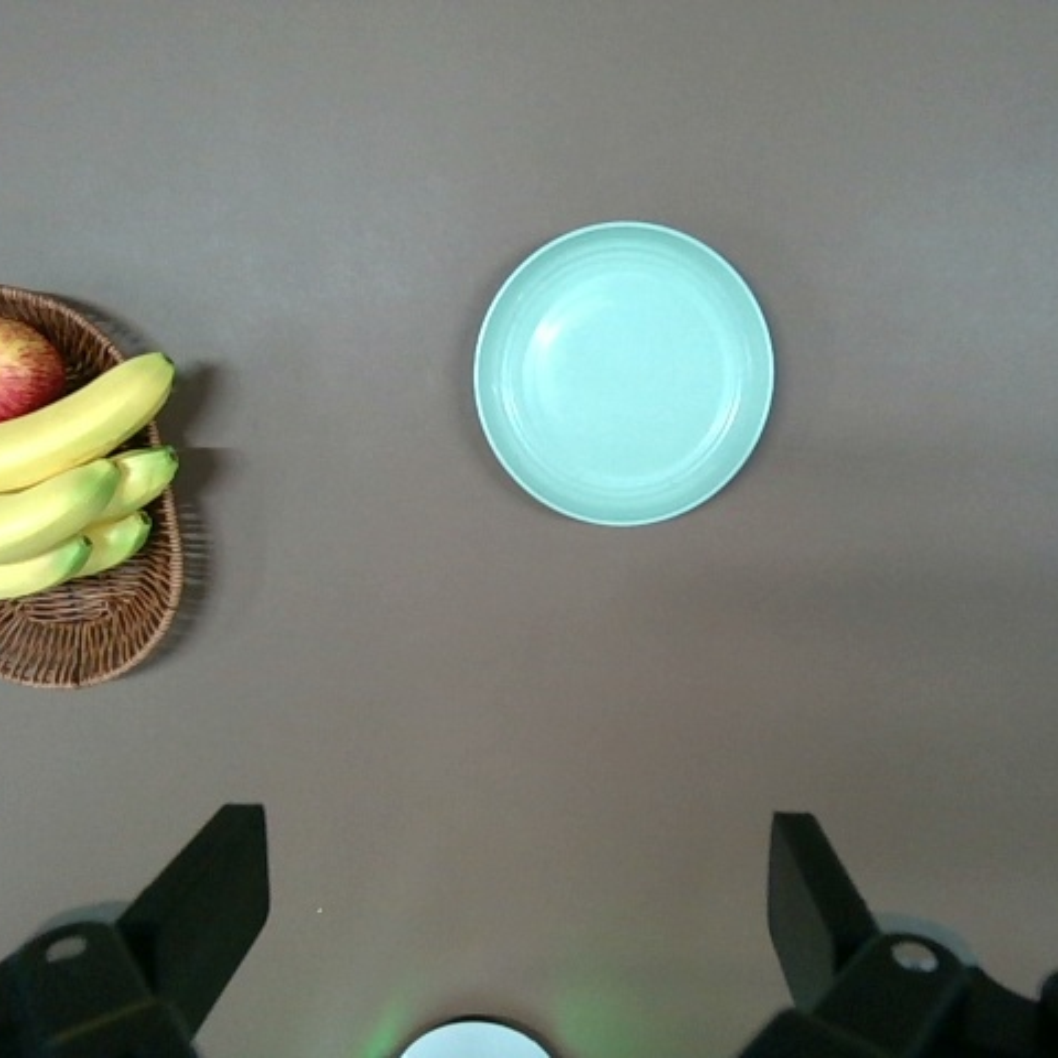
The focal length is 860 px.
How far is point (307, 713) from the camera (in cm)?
64.9
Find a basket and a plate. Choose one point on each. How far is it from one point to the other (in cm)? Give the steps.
Basket: pixel (78, 633), depth ~ 62.5 cm
Plate: pixel (622, 362), depth ~ 58.8 cm
Offset in the image plane ~ 44.2 cm
Depth offset = 62.5 - 58.8 = 3.7 cm
Total distance = sqrt(offset in the image plane**2 + depth offset**2) = sqrt(44.2**2 + 3.7**2) = 44.4 cm
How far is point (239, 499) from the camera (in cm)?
61.3
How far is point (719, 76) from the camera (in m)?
0.552
